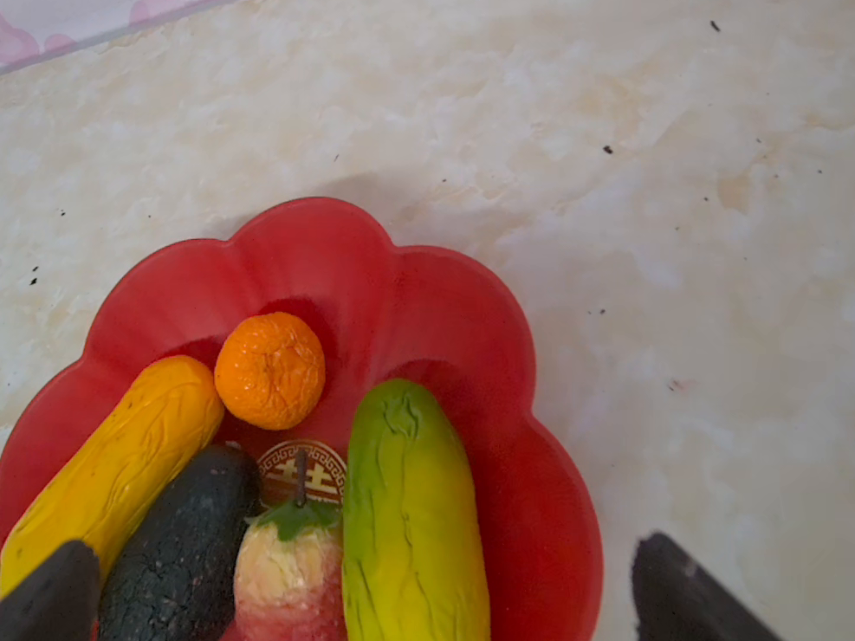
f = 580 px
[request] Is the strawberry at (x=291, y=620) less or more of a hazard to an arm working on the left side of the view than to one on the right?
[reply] more
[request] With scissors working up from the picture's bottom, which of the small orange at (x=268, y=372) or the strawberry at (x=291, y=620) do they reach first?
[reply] the strawberry
